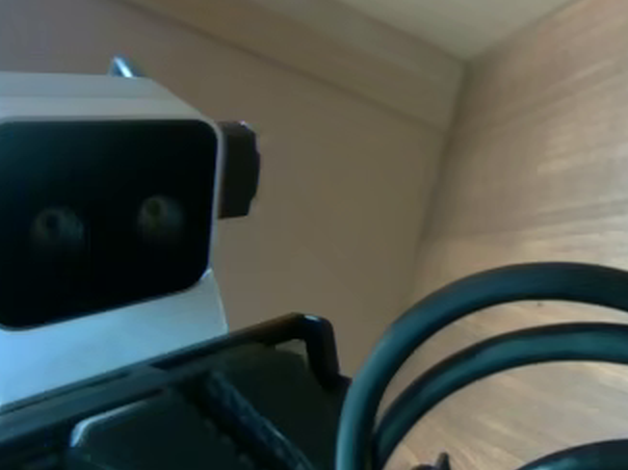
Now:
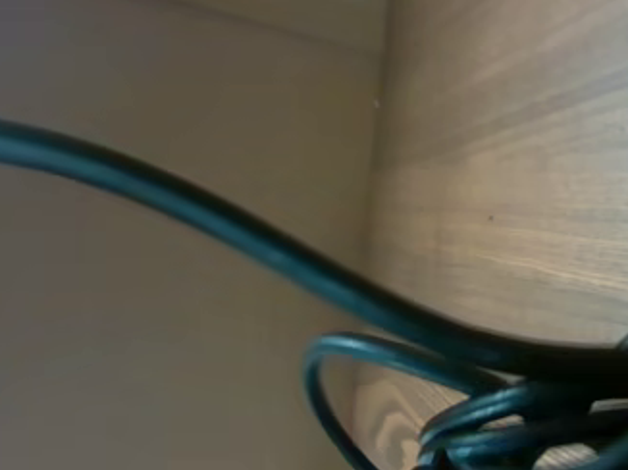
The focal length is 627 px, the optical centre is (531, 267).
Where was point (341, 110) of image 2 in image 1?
[402, 178]
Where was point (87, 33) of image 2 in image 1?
[186, 80]
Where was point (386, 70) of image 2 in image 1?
[449, 146]
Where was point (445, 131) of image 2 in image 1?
[503, 214]
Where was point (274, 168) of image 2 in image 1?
[330, 223]
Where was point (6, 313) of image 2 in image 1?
hidden
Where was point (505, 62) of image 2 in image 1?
[573, 161]
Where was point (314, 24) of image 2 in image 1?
[390, 96]
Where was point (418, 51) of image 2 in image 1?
[485, 135]
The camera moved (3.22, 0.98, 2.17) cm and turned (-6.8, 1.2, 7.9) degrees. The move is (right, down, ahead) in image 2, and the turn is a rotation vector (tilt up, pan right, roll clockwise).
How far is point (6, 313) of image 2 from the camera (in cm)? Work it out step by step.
In image 1: hidden, so can't triangulate
Estimated depth ≈ 70.9 cm
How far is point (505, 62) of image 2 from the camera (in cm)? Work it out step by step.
In image 1: (573, 161)
Lens distortion: small
Corrected for the turn = (573, 161) rotated by (6.8, -1.2, -7.9) degrees = (540, 79)
Shift in x = 540 − 505 = 35 px
Pixels from centre = 540 − 531 = 9 px
Depth = (focal length × move right − pixels from centre × move ahead) / shift = (627 × 3.22 − 9 × 2.17) / 35 = (2018.94 − 19.53) / 35 = 1999.41 / 35 = 57.1 cm
